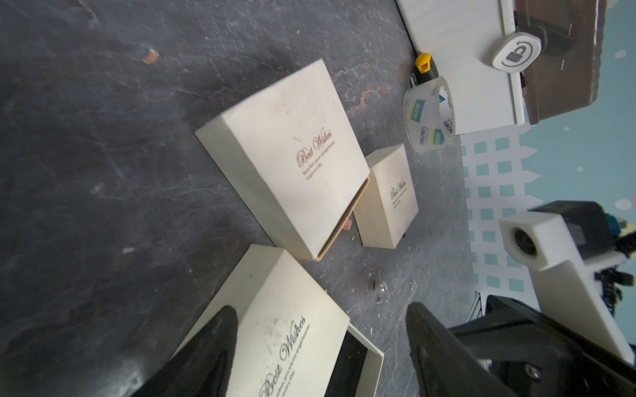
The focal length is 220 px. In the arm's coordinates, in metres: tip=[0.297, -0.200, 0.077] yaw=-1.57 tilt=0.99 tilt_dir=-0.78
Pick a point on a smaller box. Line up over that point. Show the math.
Smaller box: at (385, 211)
Where the gripper would land: (275, 302)
Offset right in the image ≈ 0.117 m
Offset up in the image ≈ 0.052 m
Image right, in the arm's axes = (cos(yaw), sin(yaw)) = (cos(-1.57), sin(-1.57)) = (0.001, -1.000)
Image up, in the arm's axes = (-sin(yaw), cos(yaw)) = (1.000, 0.001)
Move = offset right × image right + offset up × image up = 0.117 × (0.001, -1.000) + 0.052 × (1.000, 0.001) = (0.052, -0.117) m
Target = tip + move = (0.297, -0.200) + (0.052, -0.117) = (0.349, -0.317) m
Length of the move = √(0.052² + (-0.117)²) = 0.128 m
Lined up before the move (within 0.02 m)? 0.128 ≥ 0.02, so no
